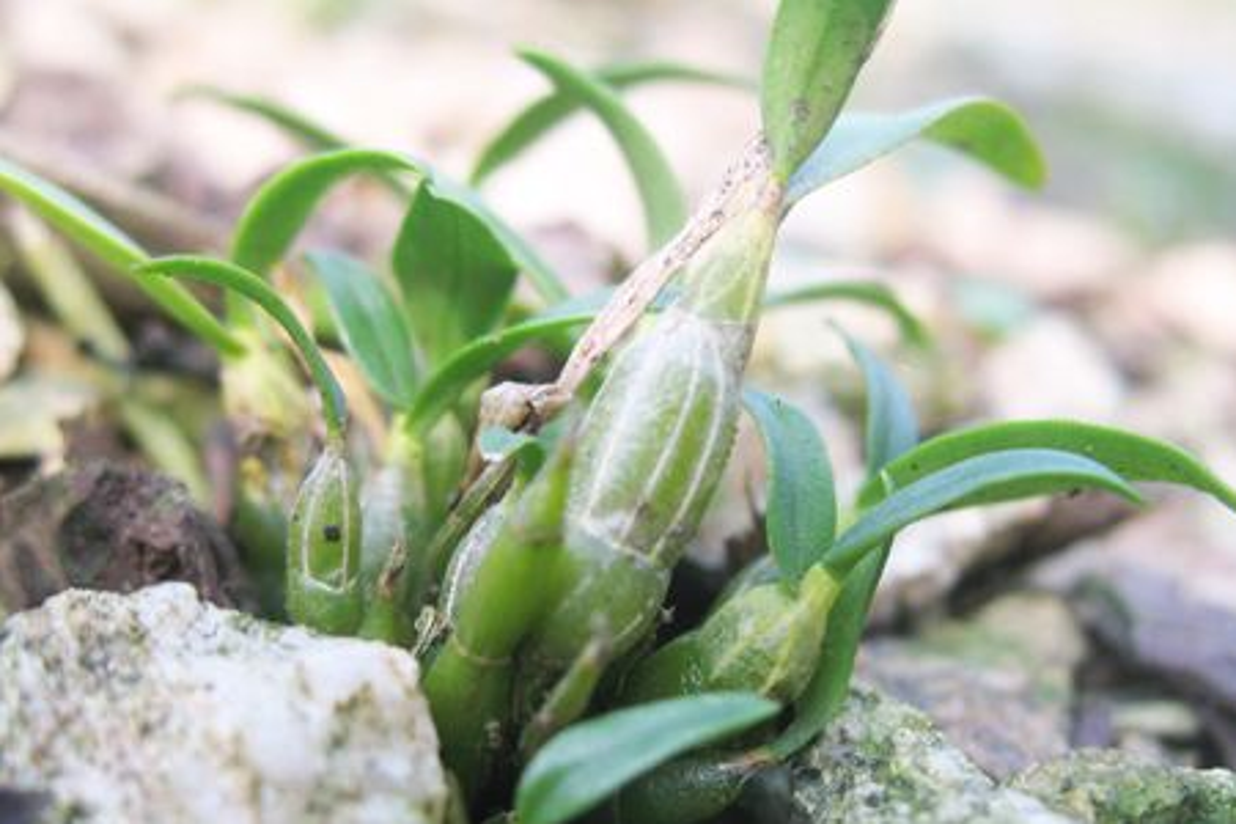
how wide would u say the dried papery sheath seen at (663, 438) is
0.3 inches

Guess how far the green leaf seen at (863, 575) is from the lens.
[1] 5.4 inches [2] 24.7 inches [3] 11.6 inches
1

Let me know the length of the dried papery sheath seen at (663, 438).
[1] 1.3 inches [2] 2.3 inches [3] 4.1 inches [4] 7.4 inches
1

